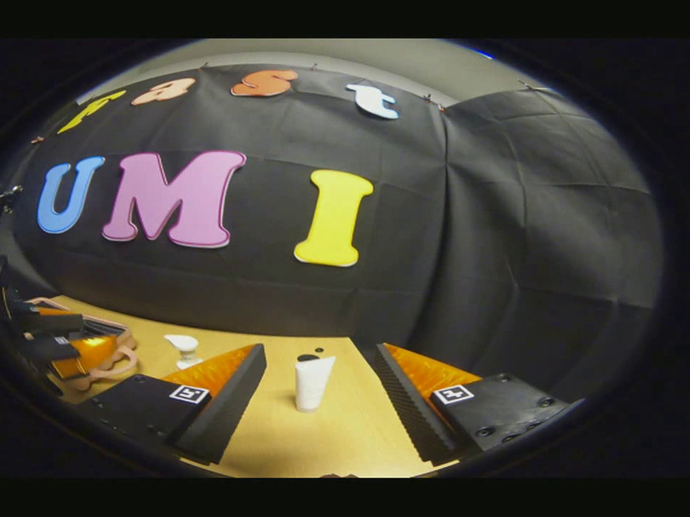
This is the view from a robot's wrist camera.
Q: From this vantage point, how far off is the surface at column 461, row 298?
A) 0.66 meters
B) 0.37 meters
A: A
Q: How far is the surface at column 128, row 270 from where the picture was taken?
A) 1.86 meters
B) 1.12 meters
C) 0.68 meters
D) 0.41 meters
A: D
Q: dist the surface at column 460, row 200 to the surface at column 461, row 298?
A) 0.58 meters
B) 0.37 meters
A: B
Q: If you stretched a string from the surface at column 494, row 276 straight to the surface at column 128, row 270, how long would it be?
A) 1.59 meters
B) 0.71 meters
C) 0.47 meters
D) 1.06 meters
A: D
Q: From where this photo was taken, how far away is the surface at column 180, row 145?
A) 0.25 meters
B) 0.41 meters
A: B
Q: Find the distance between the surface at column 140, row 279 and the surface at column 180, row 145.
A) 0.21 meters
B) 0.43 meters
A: B
